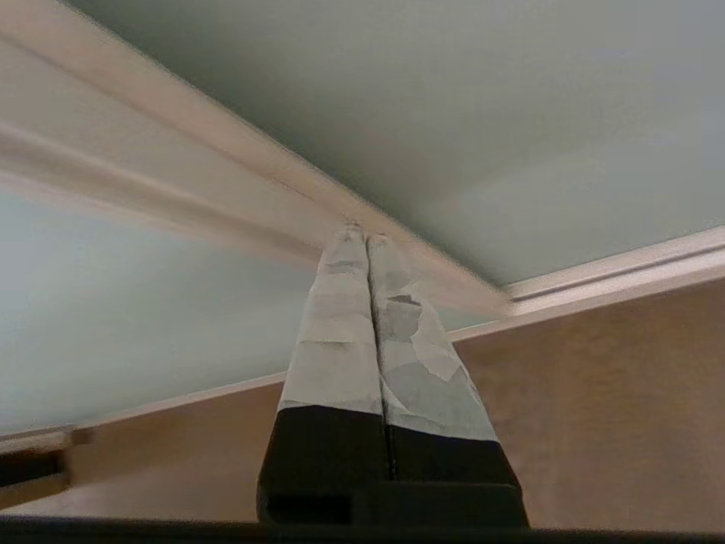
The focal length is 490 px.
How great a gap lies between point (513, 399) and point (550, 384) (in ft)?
0.184

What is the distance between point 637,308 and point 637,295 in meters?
0.065

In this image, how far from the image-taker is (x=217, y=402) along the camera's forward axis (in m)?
0.915

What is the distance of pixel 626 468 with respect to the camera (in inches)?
26.88

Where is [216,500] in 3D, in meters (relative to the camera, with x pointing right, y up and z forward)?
(-0.275, -0.428, 0.881)

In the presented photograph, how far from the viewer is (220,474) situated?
2.912 ft

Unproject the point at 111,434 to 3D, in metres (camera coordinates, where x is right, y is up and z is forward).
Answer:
(-0.542, -0.350, 0.993)

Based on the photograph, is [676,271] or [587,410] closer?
[676,271]

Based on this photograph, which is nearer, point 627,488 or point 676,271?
point 676,271

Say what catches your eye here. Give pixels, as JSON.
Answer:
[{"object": "sliding wardrobe door", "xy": [436, 99]}]

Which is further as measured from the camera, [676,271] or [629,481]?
[629,481]

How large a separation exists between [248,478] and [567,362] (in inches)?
22.72

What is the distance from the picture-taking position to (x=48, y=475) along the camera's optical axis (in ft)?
3.360

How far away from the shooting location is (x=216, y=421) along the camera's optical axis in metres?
0.909

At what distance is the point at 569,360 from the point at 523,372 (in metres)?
0.065

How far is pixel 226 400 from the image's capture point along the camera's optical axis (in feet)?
2.974

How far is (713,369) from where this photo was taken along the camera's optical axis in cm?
67.1

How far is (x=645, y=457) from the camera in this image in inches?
26.70
